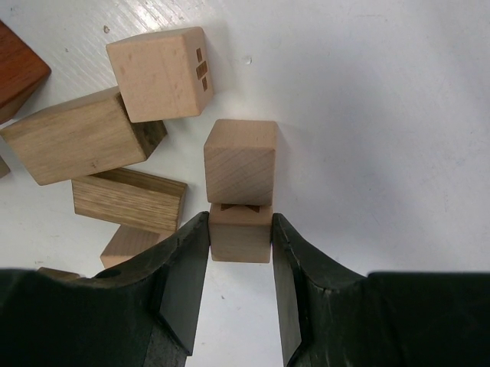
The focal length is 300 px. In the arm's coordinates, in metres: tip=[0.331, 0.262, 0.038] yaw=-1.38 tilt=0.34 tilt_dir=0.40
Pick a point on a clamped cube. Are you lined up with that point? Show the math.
Clamped cube: at (239, 238)
Spot straight below the gripper: (240, 219)
Offset right in the picture ≈ 0.000 m
Offset up in the picture ≈ -0.006 m
Picture right, in the arm's axes = (cos(yaw), sin(yaw)) = (cos(-1.38), sin(-1.38)) = (0.190, -0.982)
Picture up, in the arm's axes = (-sin(yaw), cos(yaw)) = (0.982, 0.190)
Move = offset right × picture right + offset up × picture up = 0.000 × (0.190, -0.982) + (-0.006) × (0.982, 0.190) = (-0.006, -0.001) m
New position = tip + move = (0.331, 0.262) + (-0.006, -0.001) = (0.325, 0.261) m
Distance to move = √((-0.006)² + (-0.001)²) = 0.006 m
Lined up (within 0.02 m)? 0.006 < 0.02, so yes
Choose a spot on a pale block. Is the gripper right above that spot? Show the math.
Pale block: at (132, 243)
Spot straight below the gripper: (240, 219)
Offset right in the picture ≈ -0.064 m
Offset up in the picture ≈ -0.026 m
Picture right, in the arm's axes = (cos(yaw), sin(yaw)) = (cos(-1.38), sin(-1.38)) = (0.190, -0.982)
Picture up, in the arm's axes = (-sin(yaw), cos(yaw)) = (0.982, 0.190)
Move = offset right × picture right + offset up × picture up = -0.064 × (0.190, -0.982) + (-0.026) × (0.982, 0.190) = (-0.038, 0.058) m
New position = tip + move = (0.331, 0.262) + (-0.038, 0.058) = (0.293, 0.320) m
Distance to move = √((-0.038)² + 0.058²) = 0.069 m
Lined up (within 0.02 m)? 0.069 ≥ 0.02, so no
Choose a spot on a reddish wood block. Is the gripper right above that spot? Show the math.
Reddish wood block: at (17, 70)
Spot straight below the gripper: (240, 219)
Offset right in the picture ≈ -0.102 m
Offset up in the picture ≈ 0.067 m
Picture right, in the arm's axes = (cos(yaw), sin(yaw)) = (cos(-1.38), sin(-1.38)) = (0.190, -0.982)
Picture up, in the arm's axes = (-sin(yaw), cos(yaw)) = (0.982, 0.190)
Move = offset right × picture right + offset up × picture up = -0.102 × (0.190, -0.982) + 0.067 × (0.982, 0.190) = (0.046, 0.113) m
New position = tip + move = (0.331, 0.262) + (0.046, 0.113) = (0.377, 0.375) m
Distance to move = √(0.046² + 0.113²) = 0.122 m
Lined up (within 0.02 m)? 0.122 ≥ 0.02, so no
